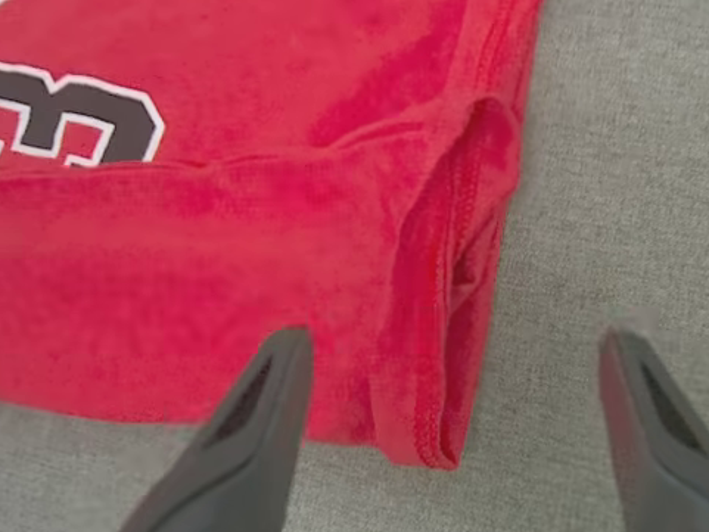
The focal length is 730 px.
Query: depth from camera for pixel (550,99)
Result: 0.225 metres.
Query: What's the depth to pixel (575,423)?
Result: 0.197 metres.
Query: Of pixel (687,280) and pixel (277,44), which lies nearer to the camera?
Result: Pixel (687,280).
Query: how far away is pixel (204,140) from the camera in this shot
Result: 0.247 metres.
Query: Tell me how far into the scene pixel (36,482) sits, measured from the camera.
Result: 0.234 metres.
